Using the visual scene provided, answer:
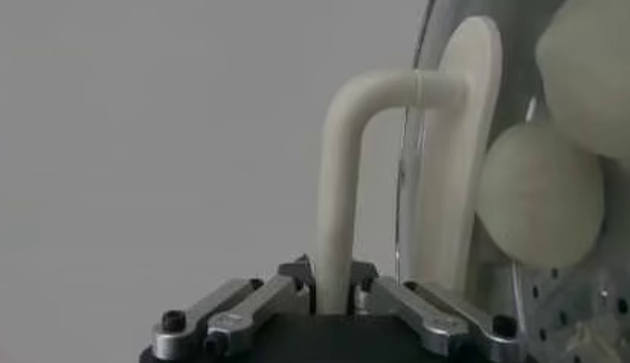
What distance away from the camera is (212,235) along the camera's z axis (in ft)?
1.765

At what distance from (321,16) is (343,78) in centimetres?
6.7

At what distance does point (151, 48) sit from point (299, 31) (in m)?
0.151

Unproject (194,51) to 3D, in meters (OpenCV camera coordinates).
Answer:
(-0.123, -0.133, 0.500)

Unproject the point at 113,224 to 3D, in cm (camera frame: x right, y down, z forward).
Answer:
(-21.3, 4.5, 53.1)

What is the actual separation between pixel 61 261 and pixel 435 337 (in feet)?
1.612

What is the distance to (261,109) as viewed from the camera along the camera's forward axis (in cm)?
51.5

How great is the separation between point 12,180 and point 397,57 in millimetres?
420

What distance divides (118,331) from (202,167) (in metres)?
0.205

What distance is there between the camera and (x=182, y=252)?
540 mm

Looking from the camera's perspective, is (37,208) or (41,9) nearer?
(41,9)

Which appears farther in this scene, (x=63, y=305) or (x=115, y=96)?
(x=63, y=305)

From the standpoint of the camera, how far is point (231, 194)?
0.531 m

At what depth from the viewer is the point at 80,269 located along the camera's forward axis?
0.538 meters

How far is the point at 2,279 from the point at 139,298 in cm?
14.6

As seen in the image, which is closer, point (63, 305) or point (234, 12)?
point (234, 12)

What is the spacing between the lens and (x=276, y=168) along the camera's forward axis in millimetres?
527

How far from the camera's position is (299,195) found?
534 millimetres

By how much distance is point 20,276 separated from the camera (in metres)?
0.535

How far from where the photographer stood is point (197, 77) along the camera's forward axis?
19.90 inches

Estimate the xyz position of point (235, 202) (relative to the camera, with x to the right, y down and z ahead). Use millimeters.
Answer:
(-84, 21, 532)
